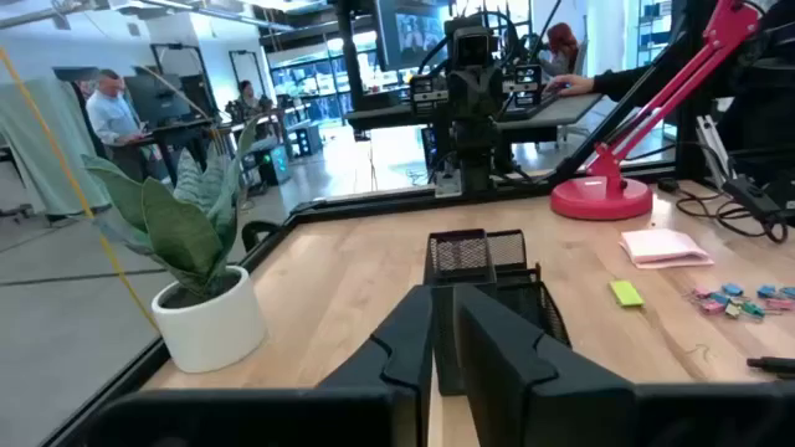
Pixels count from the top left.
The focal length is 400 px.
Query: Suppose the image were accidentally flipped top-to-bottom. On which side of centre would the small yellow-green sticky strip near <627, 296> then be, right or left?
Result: right
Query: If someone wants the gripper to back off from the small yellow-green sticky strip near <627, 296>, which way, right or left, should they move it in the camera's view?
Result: left
